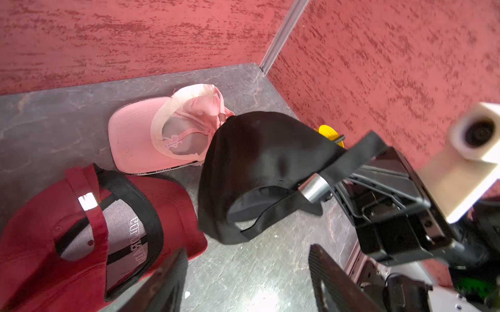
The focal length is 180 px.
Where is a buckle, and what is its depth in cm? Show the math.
Position in the image: (311, 188)
Endpoints: (304, 197), (324, 179)
Apparent size = √((324 − 304)² + (197 − 179)²) = 27 px
True size ≈ 2.1 cm
Depth = focal length × true size / apparent size = 180 × 2.1 / 27 = 14.0 cm
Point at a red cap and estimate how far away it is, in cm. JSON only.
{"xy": [40, 243], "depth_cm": 21.5}
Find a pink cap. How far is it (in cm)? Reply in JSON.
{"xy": [135, 140], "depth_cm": 37.6}
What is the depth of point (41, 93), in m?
0.352
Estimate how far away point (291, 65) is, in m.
0.715
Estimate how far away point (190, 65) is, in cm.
54.5
